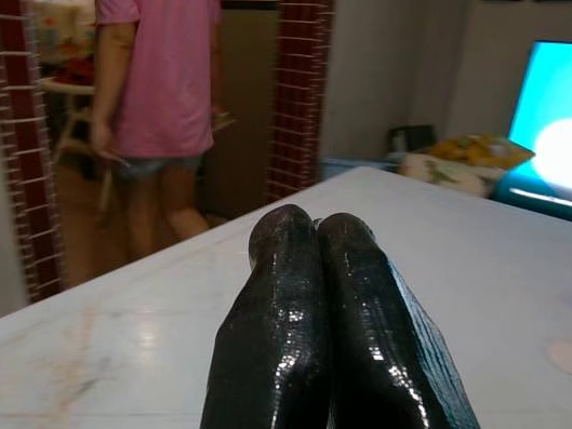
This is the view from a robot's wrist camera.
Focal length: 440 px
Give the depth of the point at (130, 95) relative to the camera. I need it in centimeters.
Somewhere near 95.9 centimeters.
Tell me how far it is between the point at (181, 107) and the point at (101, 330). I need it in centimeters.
Somewhere around 73.2 centimeters.
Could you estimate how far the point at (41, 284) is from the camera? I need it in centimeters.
The point at (41, 284) sits about 79.6 centimeters away.
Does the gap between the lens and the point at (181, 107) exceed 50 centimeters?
Yes
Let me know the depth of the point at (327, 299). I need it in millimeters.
Looks like 71 millimeters.
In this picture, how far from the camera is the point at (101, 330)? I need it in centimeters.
It's roughly 35.2 centimeters from the lens.
